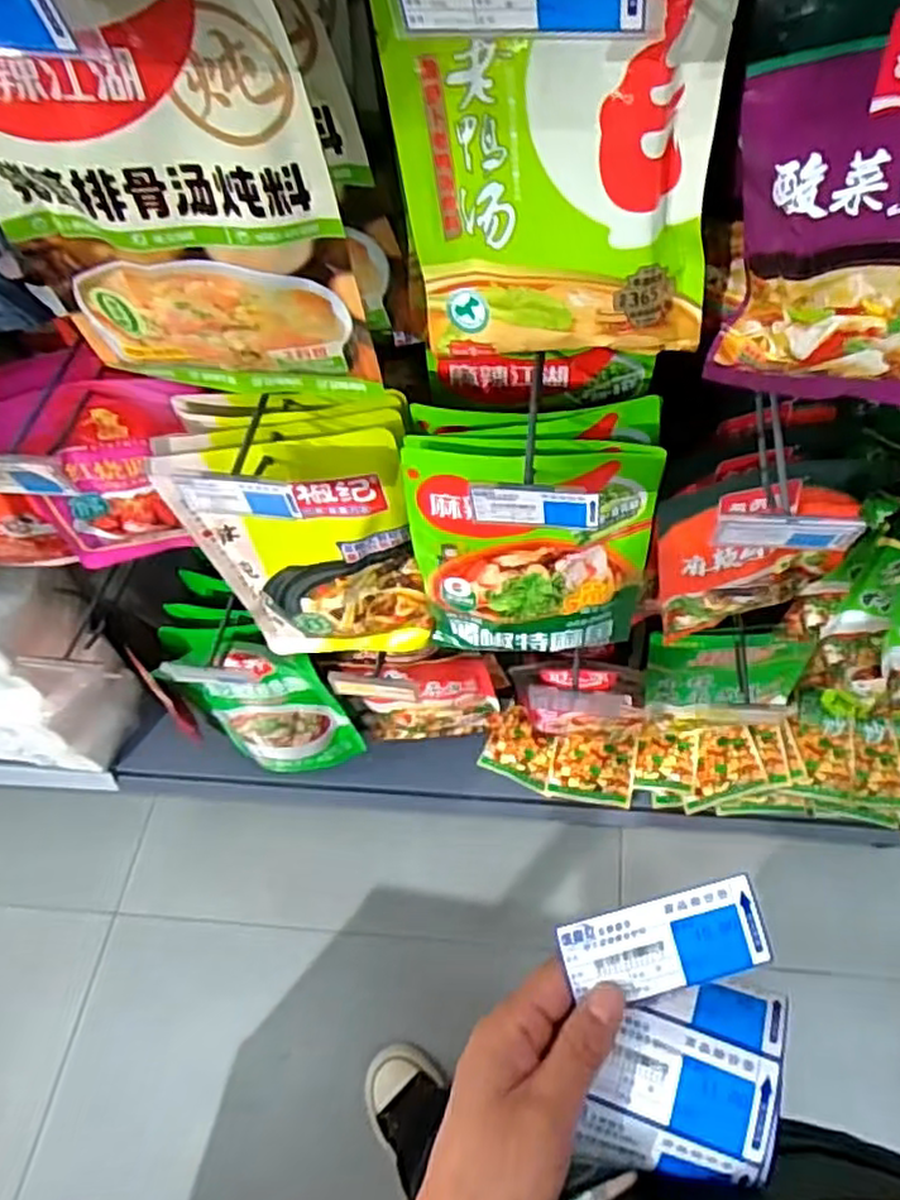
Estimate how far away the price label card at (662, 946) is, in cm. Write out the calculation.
Edge pixels: (566, 975), (763, 918)
Actual size ≈ 9.1 cm
Size in the image = √((763 - 566)² + (975 - 918)²) = 205 px
Focal length ≈ 780 px
Distance = focal length · actual size / size in the image = 780 · 9.1 / 205 = 34.6 cm
